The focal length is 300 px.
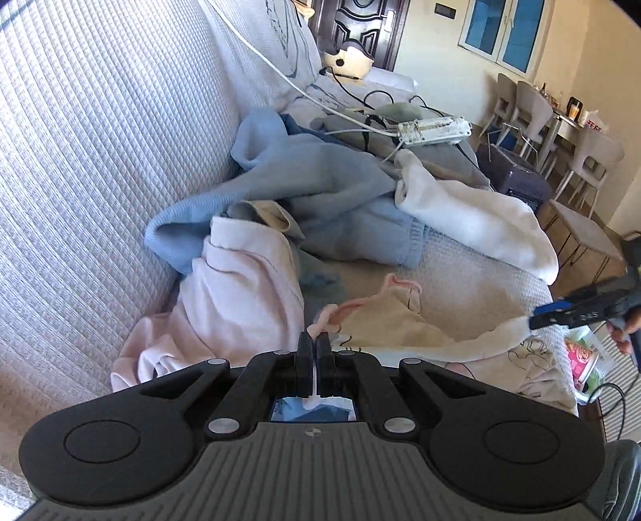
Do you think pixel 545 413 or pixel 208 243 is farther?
pixel 208 243

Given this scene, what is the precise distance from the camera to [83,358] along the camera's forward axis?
155 mm

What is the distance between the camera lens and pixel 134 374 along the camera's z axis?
0.569 ft

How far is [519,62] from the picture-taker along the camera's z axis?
2.275m

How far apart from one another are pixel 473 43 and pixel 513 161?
2869 millimetres

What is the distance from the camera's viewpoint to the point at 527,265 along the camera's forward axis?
0.390 m

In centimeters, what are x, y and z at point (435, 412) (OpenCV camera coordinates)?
(3.1, 3.6, 6.4)

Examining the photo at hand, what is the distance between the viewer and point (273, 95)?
0.612 meters

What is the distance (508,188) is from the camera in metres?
0.819

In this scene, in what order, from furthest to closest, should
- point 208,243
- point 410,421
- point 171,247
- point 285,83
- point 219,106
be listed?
1. point 285,83
2. point 219,106
3. point 171,247
4. point 208,243
5. point 410,421

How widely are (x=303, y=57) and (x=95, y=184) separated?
3.696 feet

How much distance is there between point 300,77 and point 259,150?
2.218 ft

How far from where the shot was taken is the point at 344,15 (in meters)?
2.453

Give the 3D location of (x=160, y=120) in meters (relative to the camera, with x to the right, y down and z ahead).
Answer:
(-0.157, -0.153, 0.256)

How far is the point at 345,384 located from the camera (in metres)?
0.096

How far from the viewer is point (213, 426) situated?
0.191 ft

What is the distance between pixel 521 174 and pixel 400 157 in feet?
2.116

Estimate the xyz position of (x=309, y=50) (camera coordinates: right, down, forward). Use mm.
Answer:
(-10, -984, 1102)

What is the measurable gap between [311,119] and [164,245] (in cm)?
58.7

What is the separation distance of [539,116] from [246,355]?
9.247ft

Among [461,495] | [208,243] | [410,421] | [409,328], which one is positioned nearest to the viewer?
[461,495]

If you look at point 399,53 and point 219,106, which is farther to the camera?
point 399,53

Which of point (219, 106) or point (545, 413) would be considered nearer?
point (545, 413)
